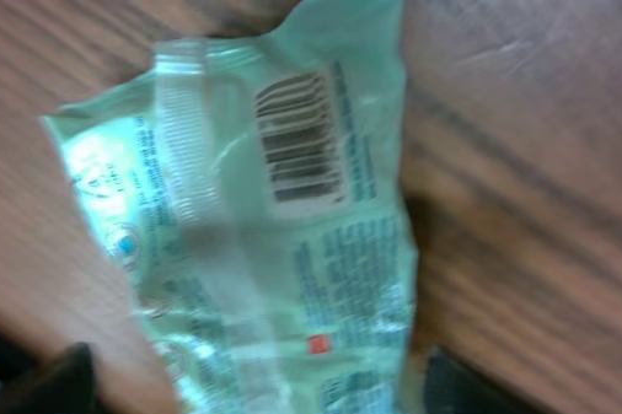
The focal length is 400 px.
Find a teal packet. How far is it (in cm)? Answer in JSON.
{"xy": [231, 154], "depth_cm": 8.2}
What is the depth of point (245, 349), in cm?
10.0
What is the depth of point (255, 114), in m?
0.08
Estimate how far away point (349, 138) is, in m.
0.08
